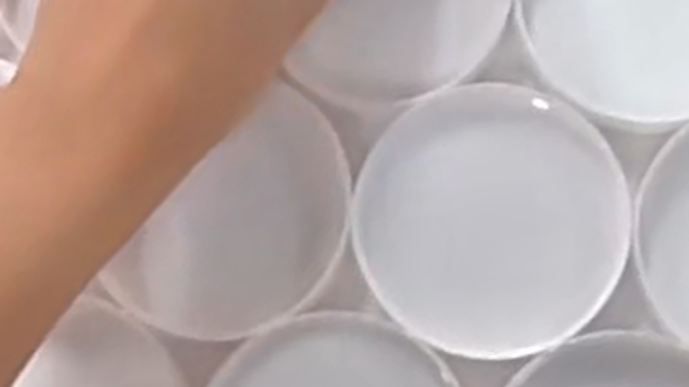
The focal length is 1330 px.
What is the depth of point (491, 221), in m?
0.37
